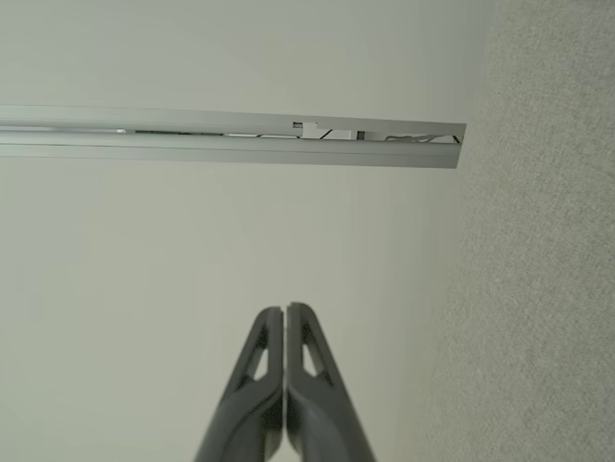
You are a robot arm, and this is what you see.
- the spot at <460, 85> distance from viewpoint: 26.5 inches
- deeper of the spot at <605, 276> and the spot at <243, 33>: The spot at <243, 33>
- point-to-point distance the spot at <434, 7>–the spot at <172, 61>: 14.0 inches
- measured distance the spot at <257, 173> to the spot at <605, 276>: 21.7 inches
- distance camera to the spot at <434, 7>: 24.9 inches
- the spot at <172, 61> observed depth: 25.3 inches
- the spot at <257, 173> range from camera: 27.5 inches
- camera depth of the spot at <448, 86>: 26.5 inches
